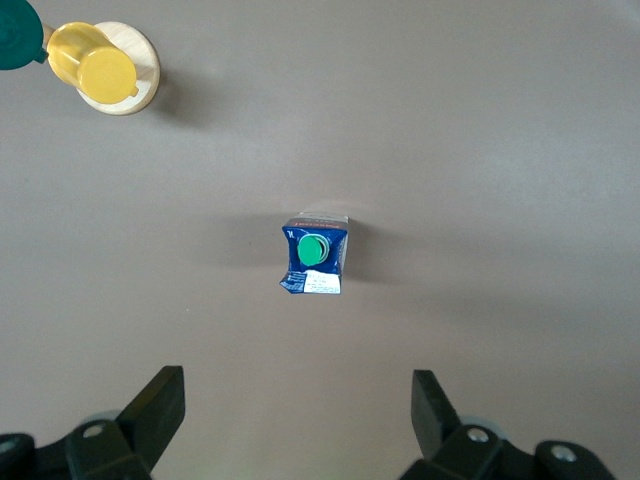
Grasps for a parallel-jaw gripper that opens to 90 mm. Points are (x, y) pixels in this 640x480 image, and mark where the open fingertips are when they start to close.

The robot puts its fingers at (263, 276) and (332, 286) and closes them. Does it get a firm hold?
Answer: No

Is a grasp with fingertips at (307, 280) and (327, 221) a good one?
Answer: No

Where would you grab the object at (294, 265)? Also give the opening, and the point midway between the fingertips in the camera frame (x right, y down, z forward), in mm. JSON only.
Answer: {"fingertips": [[280, 261], [350, 269]], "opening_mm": 79, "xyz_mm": [-9, 24, 437]}

